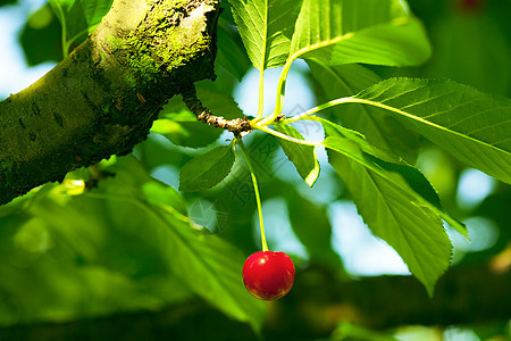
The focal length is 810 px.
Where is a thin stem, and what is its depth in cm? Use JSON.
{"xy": [256, 191], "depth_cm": 31.9}
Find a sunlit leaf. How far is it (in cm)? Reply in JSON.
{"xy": [393, 211], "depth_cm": 33.1}
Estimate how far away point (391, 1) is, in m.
0.242
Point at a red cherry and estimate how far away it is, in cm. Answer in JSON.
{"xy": [268, 275], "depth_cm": 31.0}
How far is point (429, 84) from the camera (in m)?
0.287
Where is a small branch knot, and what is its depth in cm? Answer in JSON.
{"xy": [211, 117], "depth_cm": 30.4}
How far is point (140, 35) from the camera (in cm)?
28.6
